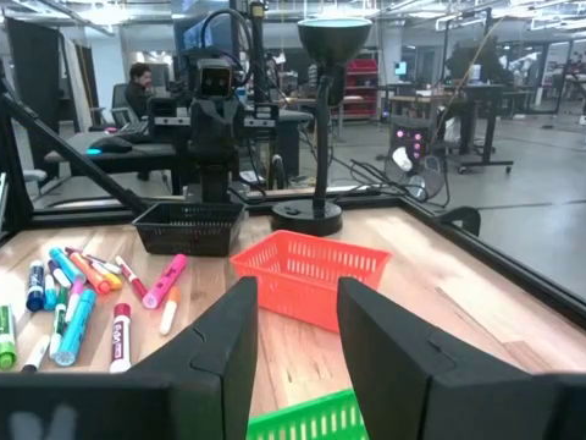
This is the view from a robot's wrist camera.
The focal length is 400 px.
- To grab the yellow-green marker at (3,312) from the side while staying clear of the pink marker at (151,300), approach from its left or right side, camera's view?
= left
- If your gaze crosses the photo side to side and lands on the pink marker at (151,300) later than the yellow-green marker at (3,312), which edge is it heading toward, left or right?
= right
